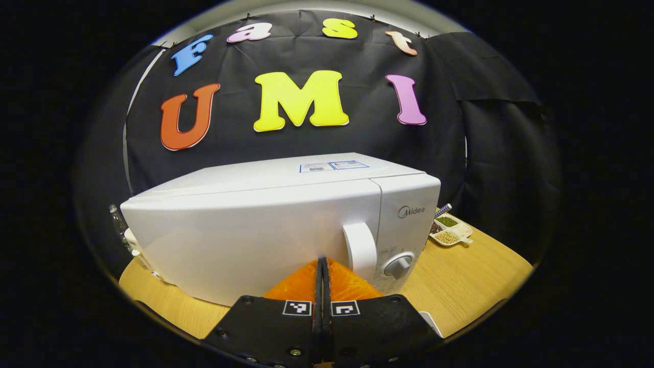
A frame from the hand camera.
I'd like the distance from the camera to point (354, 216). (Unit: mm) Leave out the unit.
124

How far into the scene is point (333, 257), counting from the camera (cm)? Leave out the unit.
13.5

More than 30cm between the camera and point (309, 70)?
yes

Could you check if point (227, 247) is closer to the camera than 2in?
no

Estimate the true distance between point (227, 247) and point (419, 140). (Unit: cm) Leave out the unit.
75.2

